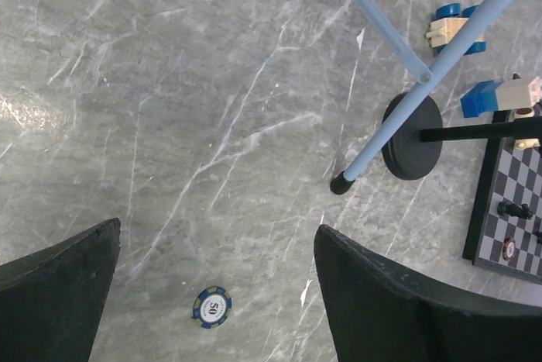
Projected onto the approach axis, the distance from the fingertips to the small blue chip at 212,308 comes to 30 millimeters.
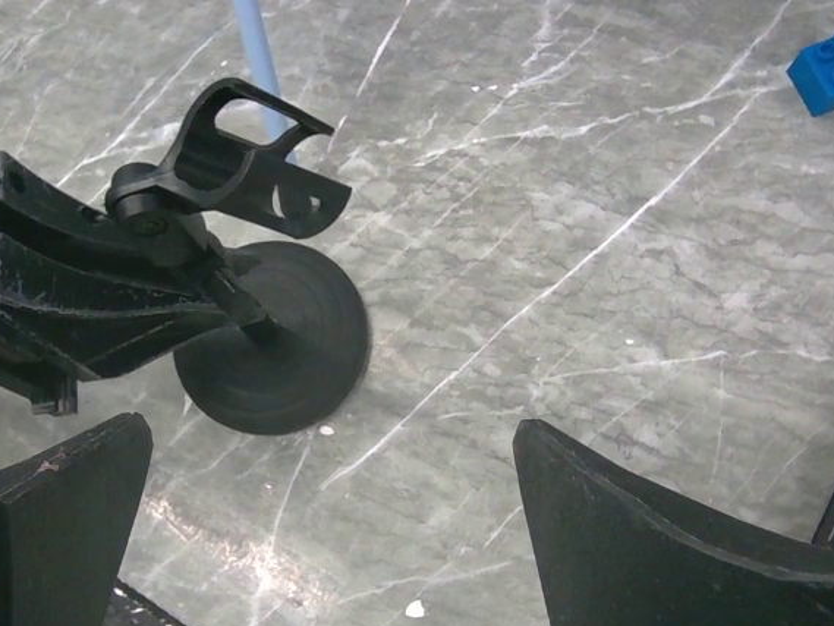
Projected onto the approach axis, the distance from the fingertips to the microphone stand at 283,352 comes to 151 millimeters.
